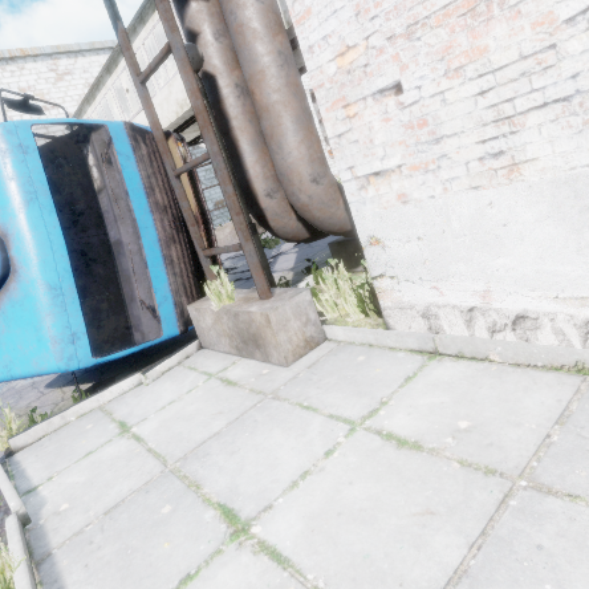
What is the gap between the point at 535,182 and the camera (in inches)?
108

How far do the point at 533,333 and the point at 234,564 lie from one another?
243cm

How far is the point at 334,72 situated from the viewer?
3.33 meters

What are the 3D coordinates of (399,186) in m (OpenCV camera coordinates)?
(0.80, -0.86, 3.39)

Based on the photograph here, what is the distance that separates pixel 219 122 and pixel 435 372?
3780mm

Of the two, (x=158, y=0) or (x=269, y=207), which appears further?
(x=269, y=207)

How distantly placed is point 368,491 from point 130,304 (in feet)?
12.7

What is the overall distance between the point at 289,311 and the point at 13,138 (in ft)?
11.4

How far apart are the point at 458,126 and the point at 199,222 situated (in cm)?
406

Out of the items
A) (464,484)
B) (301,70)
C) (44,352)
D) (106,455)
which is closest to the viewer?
(464,484)

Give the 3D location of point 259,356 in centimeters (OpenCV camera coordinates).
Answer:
(-39, 63, 448)

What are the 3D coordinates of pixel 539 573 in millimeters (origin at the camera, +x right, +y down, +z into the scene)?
(909, 1047, 1828)

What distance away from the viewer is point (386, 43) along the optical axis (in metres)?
2.96

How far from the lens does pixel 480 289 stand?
10.9 feet

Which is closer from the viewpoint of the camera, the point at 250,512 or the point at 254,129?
the point at 250,512

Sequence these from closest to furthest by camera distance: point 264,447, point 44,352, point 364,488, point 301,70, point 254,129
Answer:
point 364,488, point 264,447, point 44,352, point 254,129, point 301,70

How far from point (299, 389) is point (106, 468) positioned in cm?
170

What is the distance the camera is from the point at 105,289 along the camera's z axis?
6.07 m

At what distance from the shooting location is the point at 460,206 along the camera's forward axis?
313 centimetres

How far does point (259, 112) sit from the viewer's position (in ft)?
14.9

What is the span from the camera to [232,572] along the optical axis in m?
2.18

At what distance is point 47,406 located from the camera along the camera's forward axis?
17.1 ft
